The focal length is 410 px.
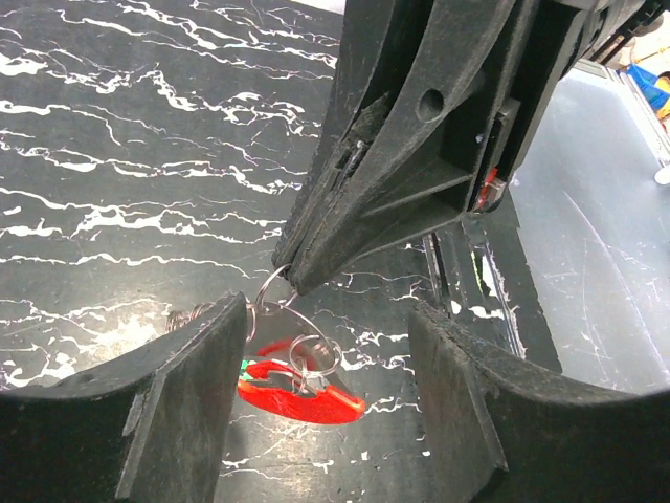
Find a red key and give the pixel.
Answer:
(304,398)

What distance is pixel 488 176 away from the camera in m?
0.165

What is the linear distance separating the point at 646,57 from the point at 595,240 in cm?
231.4

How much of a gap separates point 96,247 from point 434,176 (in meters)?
0.285

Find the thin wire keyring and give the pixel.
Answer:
(282, 296)

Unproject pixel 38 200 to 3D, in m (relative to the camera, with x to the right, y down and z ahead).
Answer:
(-0.236, -0.044, 0.331)

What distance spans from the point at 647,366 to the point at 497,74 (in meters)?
0.506

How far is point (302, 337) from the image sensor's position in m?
0.162

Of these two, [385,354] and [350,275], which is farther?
[350,275]

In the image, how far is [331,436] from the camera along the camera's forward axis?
31.9cm

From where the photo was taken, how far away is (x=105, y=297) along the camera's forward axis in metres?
0.313

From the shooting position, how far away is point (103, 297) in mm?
312

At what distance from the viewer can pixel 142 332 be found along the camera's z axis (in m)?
0.310

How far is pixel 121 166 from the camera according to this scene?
0.371 meters

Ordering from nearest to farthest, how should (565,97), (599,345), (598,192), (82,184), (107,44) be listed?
(82,184), (107,44), (599,345), (598,192), (565,97)

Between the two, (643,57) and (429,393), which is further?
(643,57)

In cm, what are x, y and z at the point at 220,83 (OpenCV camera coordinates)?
(-12.0, -19.2, 46.0)

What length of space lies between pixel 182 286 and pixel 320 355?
0.206 m

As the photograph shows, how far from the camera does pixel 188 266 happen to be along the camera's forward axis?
0.347m
